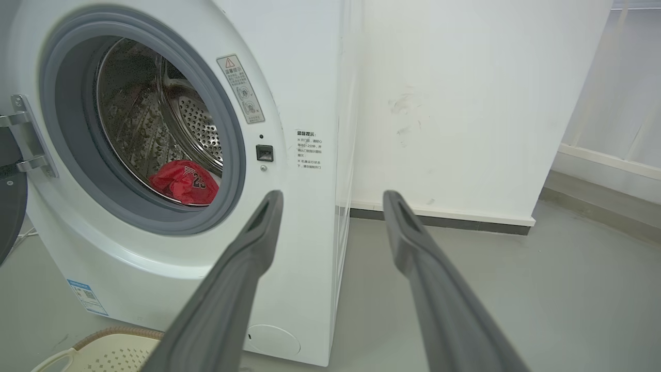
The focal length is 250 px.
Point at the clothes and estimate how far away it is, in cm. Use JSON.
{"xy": [183, 181], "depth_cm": 52.2}
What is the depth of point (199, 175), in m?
0.550
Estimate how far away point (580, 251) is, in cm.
88.8
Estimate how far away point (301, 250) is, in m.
0.383
